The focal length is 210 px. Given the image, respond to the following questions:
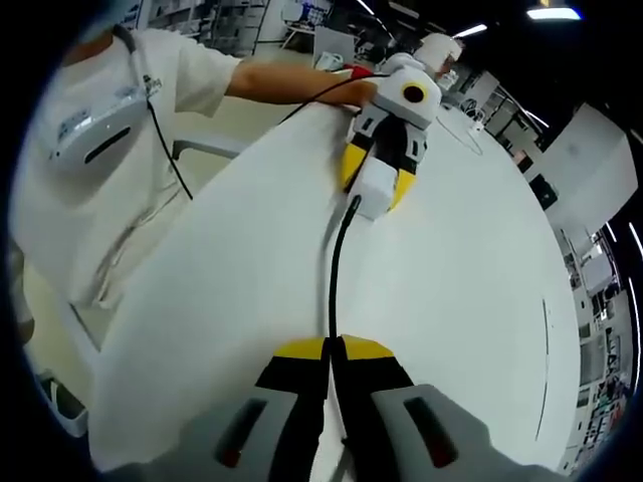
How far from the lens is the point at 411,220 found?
22.4 centimetres

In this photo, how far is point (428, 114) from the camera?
0.641 ft

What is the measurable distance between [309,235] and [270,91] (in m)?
0.328

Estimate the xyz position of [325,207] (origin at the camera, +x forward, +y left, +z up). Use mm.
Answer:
(191, 8, 34)

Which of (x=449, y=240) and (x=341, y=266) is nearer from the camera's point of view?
(x=341, y=266)

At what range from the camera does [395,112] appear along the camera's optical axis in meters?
0.215

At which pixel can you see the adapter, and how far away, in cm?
(373, 189), 17.8 cm

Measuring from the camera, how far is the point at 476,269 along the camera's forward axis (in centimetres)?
22.7

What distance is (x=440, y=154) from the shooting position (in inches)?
14.92

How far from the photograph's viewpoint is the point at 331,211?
0.627ft

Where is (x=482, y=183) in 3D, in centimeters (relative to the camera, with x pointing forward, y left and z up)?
(40.6, -36.1, 15.0)

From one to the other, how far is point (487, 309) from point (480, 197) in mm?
260

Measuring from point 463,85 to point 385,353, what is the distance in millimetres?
6223

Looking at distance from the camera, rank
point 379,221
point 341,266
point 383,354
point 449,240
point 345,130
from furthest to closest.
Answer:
point 345,130, point 449,240, point 379,221, point 341,266, point 383,354

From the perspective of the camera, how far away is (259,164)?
0.193 m

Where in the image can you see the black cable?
(334, 276)

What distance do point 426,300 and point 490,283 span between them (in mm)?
137

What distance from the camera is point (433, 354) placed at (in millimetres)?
150

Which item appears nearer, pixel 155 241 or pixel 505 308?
pixel 505 308
